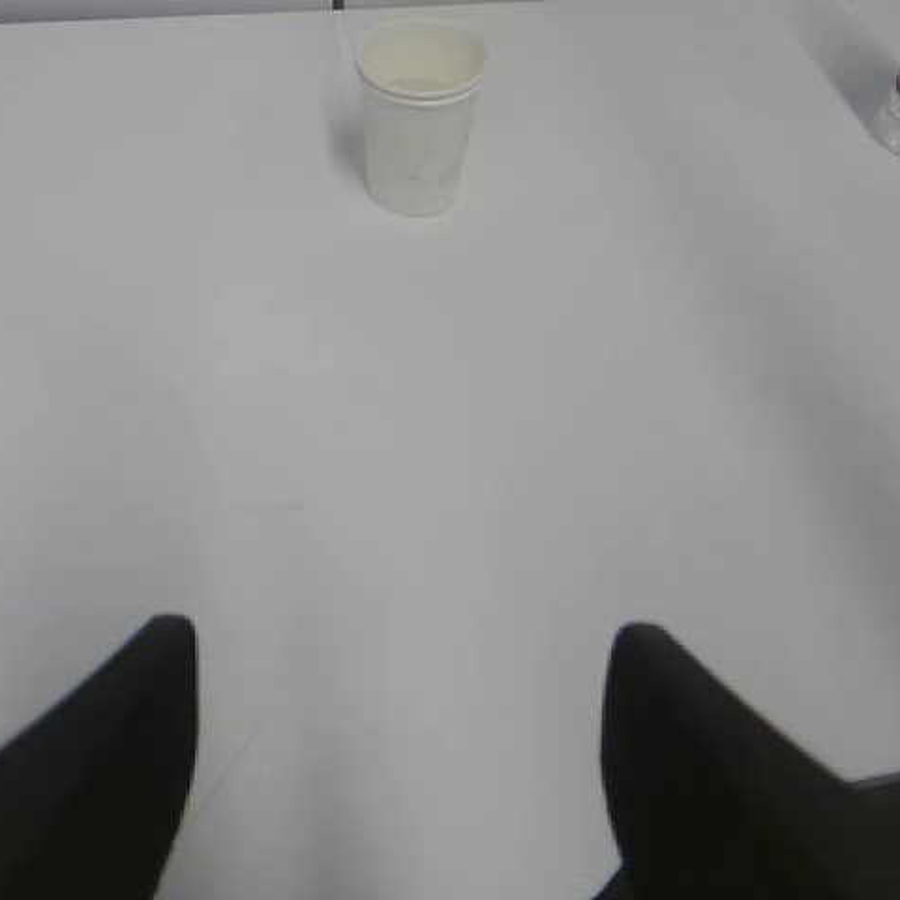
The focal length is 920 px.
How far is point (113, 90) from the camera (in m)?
0.591
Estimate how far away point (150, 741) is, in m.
0.098
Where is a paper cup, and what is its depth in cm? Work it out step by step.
Position in the image: (422, 113)
Edges: (363, 104), (471, 128)
Apparent size = √((471 − 363)² + (128 − 104)²) = 111 px
True size ≈ 5.8 cm
Depth = focal length × true size / apparent size = 920 × 5.8 / 111 = 48.1 cm
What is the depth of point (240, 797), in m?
0.327
